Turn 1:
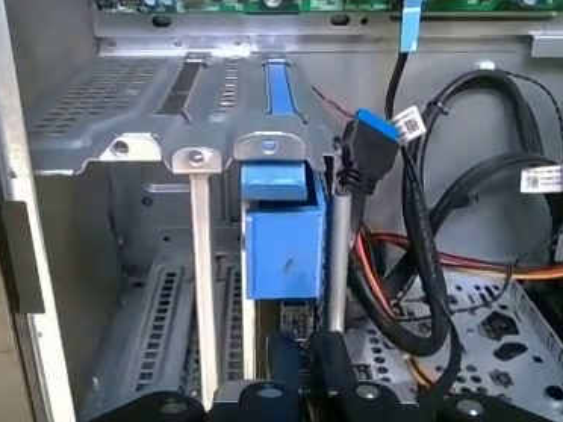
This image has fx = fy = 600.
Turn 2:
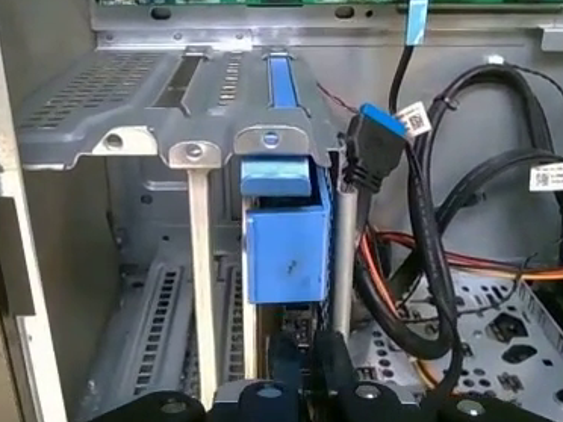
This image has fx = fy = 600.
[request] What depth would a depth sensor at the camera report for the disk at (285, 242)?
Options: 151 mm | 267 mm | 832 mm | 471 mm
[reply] 151 mm
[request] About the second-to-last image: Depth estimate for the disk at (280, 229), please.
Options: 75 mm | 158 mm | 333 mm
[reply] 158 mm
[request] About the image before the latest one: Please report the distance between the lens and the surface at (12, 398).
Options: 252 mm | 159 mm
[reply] 159 mm
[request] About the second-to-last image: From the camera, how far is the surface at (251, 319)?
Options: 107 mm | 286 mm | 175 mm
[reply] 175 mm
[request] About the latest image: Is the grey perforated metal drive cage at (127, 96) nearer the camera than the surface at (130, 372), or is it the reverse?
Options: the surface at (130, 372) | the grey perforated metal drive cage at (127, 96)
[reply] the grey perforated metal drive cage at (127, 96)
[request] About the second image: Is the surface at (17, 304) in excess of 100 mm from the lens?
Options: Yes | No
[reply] Yes
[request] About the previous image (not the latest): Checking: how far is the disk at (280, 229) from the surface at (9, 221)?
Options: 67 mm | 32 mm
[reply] 67 mm
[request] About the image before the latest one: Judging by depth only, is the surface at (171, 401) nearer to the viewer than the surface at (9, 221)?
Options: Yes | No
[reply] Yes
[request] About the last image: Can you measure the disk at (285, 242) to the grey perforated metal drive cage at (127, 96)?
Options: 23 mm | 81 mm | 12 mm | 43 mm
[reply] 81 mm
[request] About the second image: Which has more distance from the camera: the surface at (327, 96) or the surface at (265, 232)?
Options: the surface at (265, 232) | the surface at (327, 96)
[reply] the surface at (327, 96)
